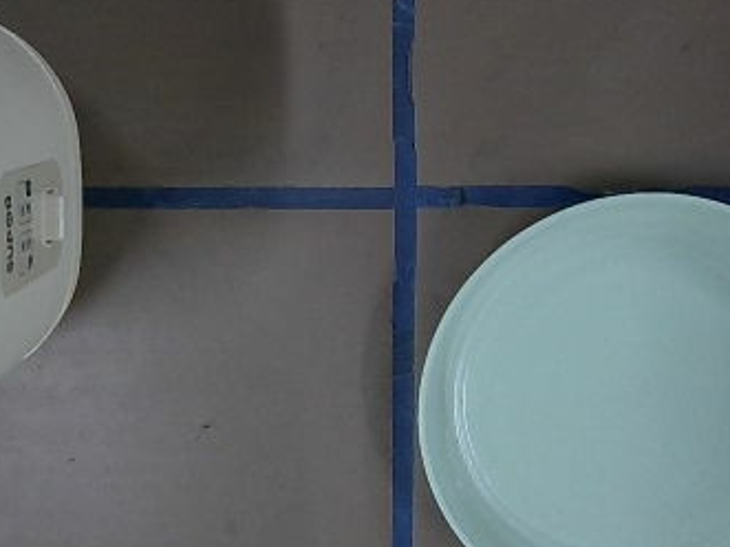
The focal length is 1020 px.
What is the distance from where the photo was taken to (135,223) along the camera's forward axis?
46.6cm

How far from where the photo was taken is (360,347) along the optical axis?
47.3 cm

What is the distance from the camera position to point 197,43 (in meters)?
0.449

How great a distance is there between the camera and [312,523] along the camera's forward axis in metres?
0.492

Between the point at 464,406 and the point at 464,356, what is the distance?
0.024m

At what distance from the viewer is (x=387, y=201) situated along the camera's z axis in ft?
1.505

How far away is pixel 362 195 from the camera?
458 mm

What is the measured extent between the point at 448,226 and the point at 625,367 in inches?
4.01

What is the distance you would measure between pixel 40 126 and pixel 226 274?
0.116 m

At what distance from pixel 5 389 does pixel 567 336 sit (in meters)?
0.263

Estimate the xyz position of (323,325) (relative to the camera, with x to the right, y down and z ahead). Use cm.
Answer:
(-1.9, 2.4, 47.2)

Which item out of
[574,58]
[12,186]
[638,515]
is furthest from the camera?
[638,515]

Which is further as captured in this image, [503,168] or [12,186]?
[503,168]

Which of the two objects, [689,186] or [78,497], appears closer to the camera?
[689,186]

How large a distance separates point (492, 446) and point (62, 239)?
0.686 feet

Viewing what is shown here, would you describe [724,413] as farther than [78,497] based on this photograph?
No

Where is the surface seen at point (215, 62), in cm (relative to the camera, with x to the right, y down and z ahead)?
(-6.6, -9.3, 45.0)

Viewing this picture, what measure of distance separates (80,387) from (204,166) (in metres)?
0.121

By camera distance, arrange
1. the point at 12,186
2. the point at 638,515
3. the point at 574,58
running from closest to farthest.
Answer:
1. the point at 12,186
2. the point at 574,58
3. the point at 638,515

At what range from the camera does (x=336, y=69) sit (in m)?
0.448

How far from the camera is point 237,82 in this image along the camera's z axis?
451mm

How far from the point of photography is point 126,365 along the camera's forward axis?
48.0 centimetres

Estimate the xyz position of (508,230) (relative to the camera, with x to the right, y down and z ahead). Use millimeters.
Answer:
(65, -19, 459)
